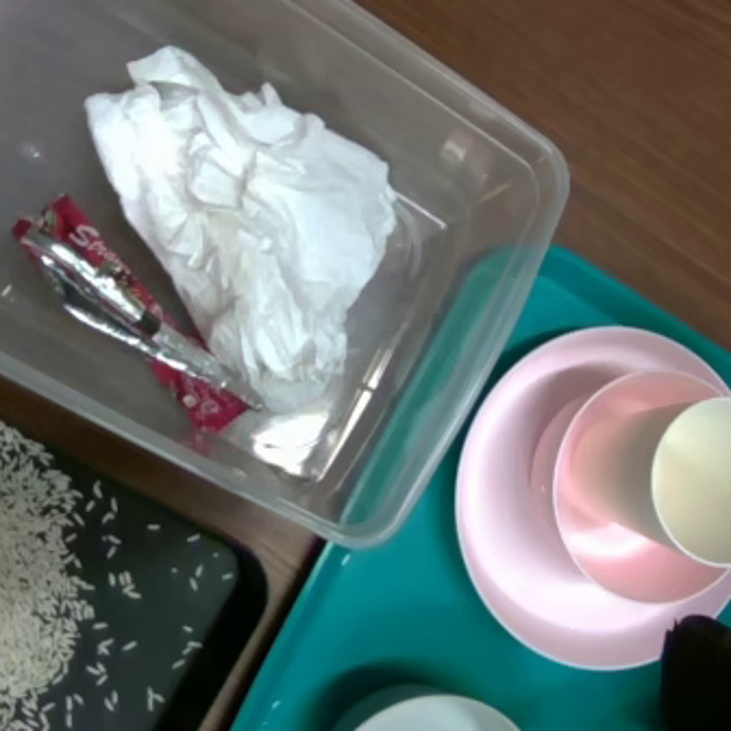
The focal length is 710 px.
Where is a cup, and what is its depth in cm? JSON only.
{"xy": [686, 475], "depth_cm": 32.6}
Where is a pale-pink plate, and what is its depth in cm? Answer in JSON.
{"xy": [590, 629], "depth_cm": 39.5}
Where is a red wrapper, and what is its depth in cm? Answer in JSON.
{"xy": [212, 405], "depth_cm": 34.3}
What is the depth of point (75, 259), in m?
0.30
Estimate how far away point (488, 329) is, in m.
0.29
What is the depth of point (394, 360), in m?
0.38
